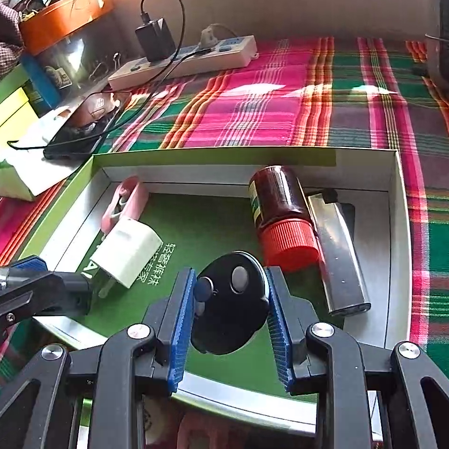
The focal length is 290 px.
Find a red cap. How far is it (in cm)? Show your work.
Pixel: (289, 243)
Edge pixels: (263, 252), (316, 238)
Size in pixels = sqrt((316 - 263)^2 + (252 - 238)^2) = 55 px
Actual size: about 2.7 cm
Depth = focal length * actual size / size in pixels = 290 * 2.7 / 55 = 14.2 cm
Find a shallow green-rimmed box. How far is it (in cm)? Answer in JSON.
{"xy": [198, 208], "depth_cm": 20.7}
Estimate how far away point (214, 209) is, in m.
0.202
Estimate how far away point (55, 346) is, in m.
0.067
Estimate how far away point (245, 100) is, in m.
0.298
